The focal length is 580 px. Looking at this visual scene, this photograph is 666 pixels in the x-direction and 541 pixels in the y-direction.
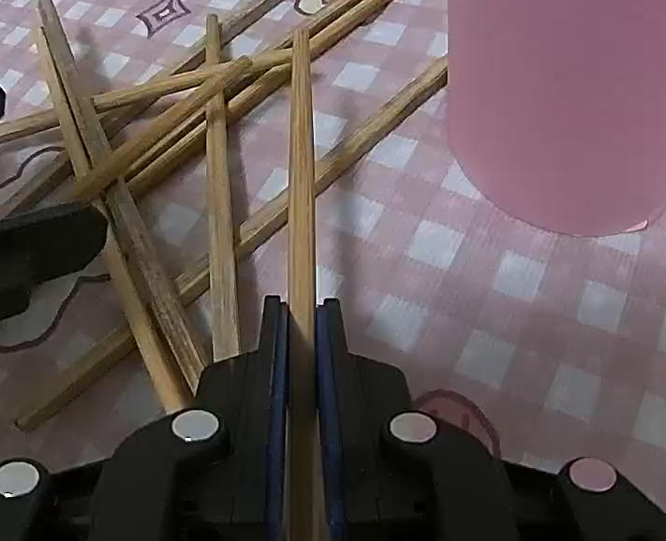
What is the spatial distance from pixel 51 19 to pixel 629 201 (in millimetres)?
208

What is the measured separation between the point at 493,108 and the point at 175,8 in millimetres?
153

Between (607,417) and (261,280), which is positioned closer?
(607,417)

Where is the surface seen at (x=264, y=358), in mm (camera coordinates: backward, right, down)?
(-104, -12, 16)

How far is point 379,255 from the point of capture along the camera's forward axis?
0.510ft

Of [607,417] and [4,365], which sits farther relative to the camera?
[4,365]

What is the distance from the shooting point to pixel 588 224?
0.144 meters

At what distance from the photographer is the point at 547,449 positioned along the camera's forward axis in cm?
12.6

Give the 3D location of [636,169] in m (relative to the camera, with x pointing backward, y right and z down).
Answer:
(-0.123, 0.073, -0.021)

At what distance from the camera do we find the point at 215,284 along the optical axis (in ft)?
0.486

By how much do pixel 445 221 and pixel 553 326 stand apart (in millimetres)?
42

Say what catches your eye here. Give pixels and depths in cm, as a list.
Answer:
- pink checked bench [628, 312]: 13.8 cm

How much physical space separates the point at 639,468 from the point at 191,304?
123 millimetres

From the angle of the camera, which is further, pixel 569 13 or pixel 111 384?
pixel 111 384

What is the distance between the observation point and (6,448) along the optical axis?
5.51 inches

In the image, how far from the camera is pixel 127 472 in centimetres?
7.2

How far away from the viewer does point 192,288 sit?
154 mm

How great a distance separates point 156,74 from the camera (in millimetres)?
200
